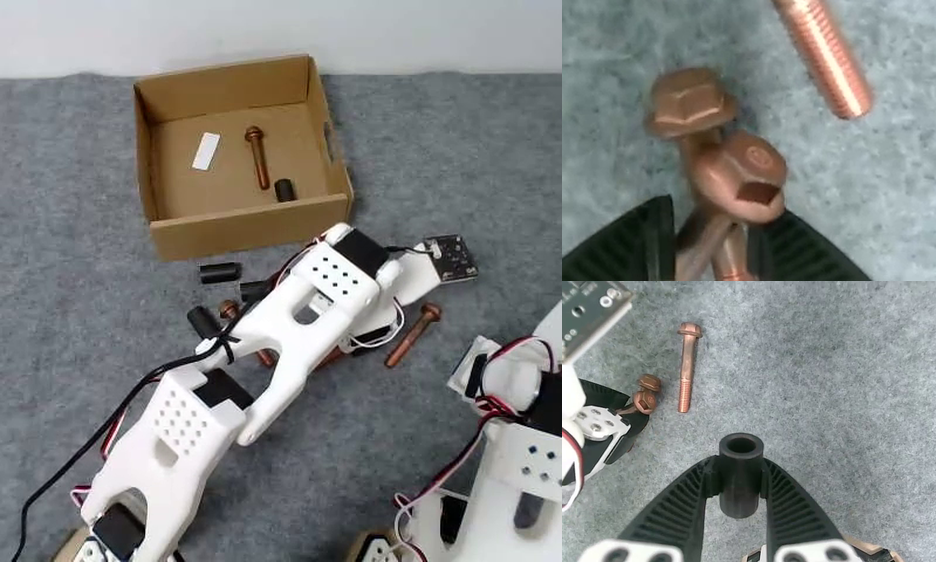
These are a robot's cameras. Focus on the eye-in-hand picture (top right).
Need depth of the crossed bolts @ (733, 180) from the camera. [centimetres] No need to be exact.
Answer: Roughly 11 centimetres.
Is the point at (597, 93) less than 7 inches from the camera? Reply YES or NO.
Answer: YES.
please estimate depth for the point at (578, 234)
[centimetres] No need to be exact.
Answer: Roughly 14 centimetres.
